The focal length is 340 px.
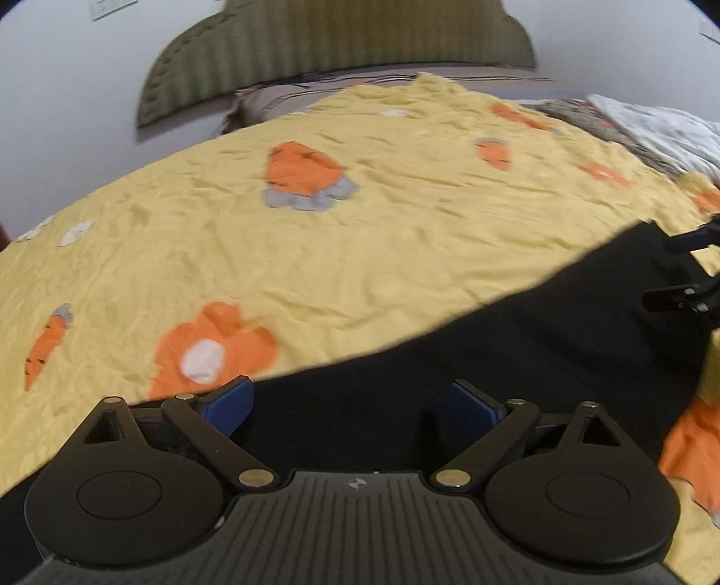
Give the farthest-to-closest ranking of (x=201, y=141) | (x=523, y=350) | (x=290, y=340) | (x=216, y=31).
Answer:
1. (x=201, y=141)
2. (x=216, y=31)
3. (x=290, y=340)
4. (x=523, y=350)

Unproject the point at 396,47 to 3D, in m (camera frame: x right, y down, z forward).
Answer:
(0.164, -1.045, 1.080)

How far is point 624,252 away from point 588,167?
21.8 cm

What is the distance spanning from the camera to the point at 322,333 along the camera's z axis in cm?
20.8

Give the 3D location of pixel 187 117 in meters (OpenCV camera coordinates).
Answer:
(-0.602, -0.658, 0.949)

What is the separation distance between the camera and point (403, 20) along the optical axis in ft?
3.274

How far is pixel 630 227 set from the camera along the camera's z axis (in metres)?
0.271

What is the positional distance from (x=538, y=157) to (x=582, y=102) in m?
0.728

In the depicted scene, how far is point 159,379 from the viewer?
189 millimetres

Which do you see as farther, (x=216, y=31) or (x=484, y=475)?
(x=216, y=31)

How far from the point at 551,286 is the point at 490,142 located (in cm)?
29.5

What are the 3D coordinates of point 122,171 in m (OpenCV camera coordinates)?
(-0.863, -0.481, 0.942)

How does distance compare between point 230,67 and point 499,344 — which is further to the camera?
point 230,67

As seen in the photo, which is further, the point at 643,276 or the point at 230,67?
the point at 230,67

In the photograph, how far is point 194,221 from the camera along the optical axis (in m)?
0.315

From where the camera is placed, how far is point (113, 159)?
35.19 inches

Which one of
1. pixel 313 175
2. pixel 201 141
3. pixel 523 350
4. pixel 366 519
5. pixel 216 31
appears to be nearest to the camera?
pixel 366 519

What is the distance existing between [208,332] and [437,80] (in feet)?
2.792

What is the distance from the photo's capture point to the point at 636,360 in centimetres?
16.5

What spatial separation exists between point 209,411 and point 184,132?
123.2 cm

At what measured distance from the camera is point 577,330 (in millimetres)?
187

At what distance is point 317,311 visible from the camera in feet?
0.719

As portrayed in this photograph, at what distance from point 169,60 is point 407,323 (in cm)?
118.1
